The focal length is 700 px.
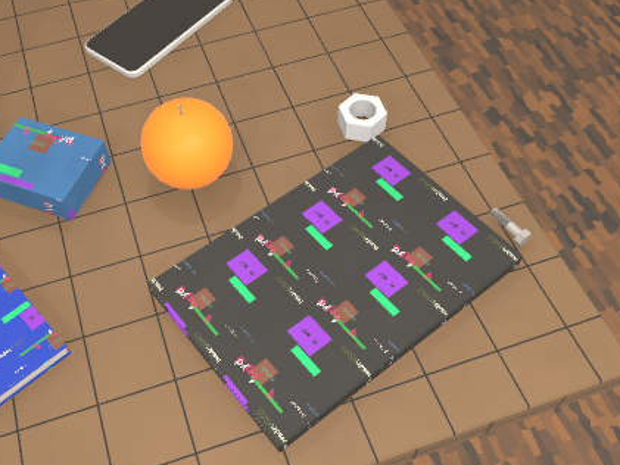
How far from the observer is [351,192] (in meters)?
0.593

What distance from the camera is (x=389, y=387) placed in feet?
1.661

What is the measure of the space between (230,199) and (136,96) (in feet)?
0.528

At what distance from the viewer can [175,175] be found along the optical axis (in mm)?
568

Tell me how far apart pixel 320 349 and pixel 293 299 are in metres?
0.046

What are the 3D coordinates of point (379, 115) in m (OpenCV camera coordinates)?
(0.062, -0.105, 0.635)

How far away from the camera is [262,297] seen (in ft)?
1.747

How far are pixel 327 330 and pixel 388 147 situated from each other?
0.618 feet

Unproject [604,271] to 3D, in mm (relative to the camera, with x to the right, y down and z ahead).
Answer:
(576, 77, 1395)

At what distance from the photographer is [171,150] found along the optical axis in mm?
557

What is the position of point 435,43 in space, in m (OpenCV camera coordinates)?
(0.310, -0.470, 1.778)

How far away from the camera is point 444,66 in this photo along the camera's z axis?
172.9 cm

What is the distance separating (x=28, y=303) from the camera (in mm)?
529

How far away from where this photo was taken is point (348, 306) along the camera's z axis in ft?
1.735

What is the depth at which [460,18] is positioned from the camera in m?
1.833
